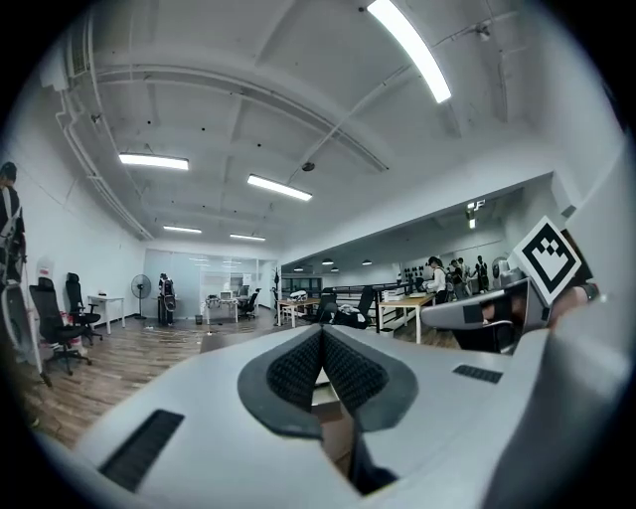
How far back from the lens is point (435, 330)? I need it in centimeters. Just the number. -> 234.2
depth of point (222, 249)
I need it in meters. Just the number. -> 4.778
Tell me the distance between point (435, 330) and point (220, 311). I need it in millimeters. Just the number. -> 5926
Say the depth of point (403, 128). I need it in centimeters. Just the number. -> 178.1
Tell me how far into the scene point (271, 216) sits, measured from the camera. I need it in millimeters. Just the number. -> 4773
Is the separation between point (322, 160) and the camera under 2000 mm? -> No.
